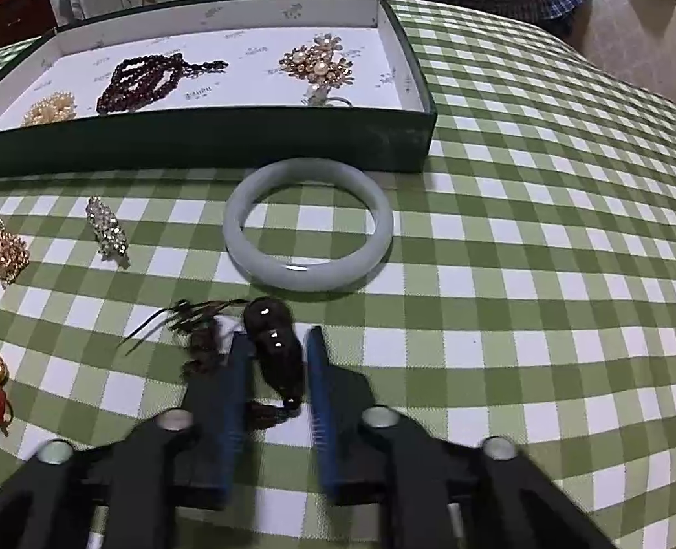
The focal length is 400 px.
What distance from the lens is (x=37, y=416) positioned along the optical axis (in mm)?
104

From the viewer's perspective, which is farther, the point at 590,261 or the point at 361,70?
the point at 361,70

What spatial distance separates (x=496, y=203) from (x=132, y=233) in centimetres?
16.8

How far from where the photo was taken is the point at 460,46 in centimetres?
29.2

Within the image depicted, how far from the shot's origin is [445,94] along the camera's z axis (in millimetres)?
238

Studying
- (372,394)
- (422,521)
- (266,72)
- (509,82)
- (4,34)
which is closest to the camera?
(422,521)

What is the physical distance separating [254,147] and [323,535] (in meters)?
0.157

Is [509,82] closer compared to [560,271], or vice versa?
[560,271]

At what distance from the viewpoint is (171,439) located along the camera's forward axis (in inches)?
2.73

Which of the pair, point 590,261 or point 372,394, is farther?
point 590,261

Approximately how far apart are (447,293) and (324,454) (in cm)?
8.9

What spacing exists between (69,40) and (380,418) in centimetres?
42.7

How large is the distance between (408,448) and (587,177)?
206mm

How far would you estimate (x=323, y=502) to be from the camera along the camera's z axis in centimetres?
10.2

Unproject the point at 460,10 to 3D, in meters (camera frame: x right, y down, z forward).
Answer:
(0.179, -0.341, 0.423)

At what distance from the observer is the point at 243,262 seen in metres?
0.143

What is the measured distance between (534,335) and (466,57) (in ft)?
0.815

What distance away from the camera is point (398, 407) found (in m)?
0.121

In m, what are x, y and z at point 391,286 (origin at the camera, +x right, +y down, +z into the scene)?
(0.020, 0.005, 0.147)

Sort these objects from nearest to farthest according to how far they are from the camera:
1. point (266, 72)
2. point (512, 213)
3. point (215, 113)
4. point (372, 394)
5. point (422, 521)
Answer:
point (422, 521) → point (372, 394) → point (215, 113) → point (512, 213) → point (266, 72)

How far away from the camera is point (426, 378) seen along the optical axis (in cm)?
12.7

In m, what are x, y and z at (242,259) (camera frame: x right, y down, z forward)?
(-0.035, -0.005, 0.143)

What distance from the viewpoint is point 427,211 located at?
0.564 feet
